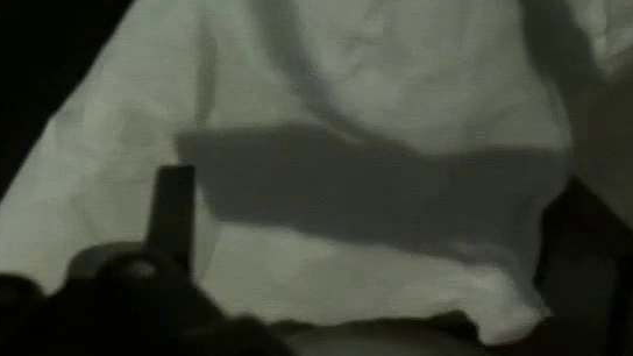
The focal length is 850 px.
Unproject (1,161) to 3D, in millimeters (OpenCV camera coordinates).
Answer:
(-69, -3, 180)

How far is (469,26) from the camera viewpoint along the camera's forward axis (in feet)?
0.488

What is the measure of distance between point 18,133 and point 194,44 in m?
0.052

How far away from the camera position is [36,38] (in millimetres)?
158

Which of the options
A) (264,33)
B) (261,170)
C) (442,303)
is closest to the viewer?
(264,33)

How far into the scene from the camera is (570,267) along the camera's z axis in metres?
0.160

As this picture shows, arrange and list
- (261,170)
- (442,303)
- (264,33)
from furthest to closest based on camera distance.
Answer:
(442,303) > (261,170) > (264,33)

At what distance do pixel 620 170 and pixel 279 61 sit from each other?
3.17 inches

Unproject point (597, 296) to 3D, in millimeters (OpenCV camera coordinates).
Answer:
(45, 19, 150)

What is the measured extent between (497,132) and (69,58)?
0.083 meters

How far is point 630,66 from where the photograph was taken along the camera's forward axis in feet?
0.550

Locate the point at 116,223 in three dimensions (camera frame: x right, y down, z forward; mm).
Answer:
(-41, 10, 174)

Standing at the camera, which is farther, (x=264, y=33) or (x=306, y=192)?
(x=306, y=192)

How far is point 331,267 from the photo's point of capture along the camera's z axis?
0.186m

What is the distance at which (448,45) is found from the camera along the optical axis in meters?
0.150

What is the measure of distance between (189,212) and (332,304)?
64 millimetres

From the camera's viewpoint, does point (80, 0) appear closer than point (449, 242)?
Yes

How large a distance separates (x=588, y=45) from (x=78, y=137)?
0.097m

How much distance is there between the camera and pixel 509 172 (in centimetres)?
17.0

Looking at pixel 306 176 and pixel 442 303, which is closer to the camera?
pixel 306 176

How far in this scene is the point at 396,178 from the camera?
0.170m

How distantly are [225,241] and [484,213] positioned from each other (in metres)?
0.053

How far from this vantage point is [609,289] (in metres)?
0.145
